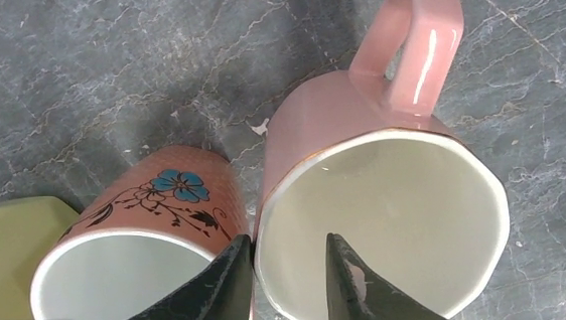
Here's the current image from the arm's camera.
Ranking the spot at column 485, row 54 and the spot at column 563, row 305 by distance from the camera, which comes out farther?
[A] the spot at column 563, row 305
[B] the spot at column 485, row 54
[A]
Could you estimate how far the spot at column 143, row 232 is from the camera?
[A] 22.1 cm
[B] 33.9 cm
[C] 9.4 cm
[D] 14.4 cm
[D]
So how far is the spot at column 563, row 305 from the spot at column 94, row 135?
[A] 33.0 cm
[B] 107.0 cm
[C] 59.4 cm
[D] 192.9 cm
[A]
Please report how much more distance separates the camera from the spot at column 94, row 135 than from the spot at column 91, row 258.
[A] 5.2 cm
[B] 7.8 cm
[A]
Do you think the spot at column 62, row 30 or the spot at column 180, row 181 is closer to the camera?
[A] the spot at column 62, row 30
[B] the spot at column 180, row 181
[B]
